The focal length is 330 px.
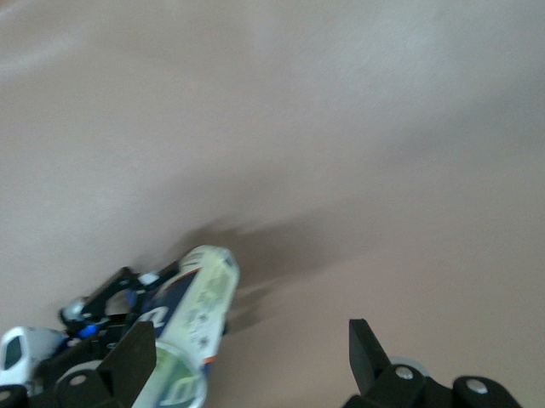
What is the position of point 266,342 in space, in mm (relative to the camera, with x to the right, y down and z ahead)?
(-11, 194, 464)

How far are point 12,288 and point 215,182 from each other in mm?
328

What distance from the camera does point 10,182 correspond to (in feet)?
1.379

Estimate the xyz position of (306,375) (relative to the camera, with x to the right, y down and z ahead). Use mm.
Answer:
(47, 247, 475)

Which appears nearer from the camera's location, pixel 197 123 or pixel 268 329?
pixel 197 123

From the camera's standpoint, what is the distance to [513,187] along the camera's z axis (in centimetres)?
40.0

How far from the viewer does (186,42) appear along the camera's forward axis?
37.8 centimetres

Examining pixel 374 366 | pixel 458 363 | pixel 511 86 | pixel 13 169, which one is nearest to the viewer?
pixel 374 366

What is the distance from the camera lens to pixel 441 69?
1.224 feet

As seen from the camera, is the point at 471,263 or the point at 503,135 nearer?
the point at 503,135

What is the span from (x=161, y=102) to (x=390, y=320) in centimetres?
41.1

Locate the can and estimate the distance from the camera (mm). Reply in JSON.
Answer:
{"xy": [192, 326], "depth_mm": 279}

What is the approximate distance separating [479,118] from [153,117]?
38.8 centimetres

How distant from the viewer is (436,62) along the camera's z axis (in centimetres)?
37.2

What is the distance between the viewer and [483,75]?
0.373 meters

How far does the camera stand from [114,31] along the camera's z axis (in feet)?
1.234

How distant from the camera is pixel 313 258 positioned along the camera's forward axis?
43.2cm

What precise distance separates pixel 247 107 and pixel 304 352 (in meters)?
0.342
